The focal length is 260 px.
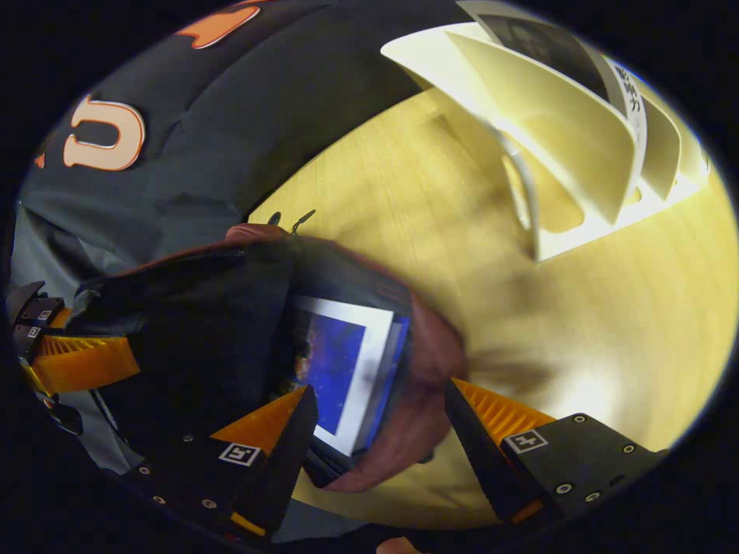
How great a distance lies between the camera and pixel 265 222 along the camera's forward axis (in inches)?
20.00

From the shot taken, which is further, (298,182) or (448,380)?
(298,182)

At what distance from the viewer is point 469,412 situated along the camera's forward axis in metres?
0.097

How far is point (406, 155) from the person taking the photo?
318 mm

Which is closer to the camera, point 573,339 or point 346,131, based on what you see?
point 573,339

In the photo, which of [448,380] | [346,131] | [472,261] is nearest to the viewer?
[448,380]

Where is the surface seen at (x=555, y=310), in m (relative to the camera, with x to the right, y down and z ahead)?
(0.159, 0.031, 0.169)

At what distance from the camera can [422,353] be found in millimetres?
190

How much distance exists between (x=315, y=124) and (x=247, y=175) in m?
0.198

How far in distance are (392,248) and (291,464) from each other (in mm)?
257

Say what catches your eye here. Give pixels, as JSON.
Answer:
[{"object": "book", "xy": [347, 371]}]

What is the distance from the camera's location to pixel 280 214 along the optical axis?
1.553ft

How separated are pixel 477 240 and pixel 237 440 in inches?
10.12

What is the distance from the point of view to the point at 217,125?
0.977 feet

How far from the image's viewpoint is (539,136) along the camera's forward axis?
0.631 ft

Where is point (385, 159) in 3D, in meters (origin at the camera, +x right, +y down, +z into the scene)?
(0.024, -0.203, 0.342)

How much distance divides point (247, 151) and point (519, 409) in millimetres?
559

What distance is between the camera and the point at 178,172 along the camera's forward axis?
0.367 m
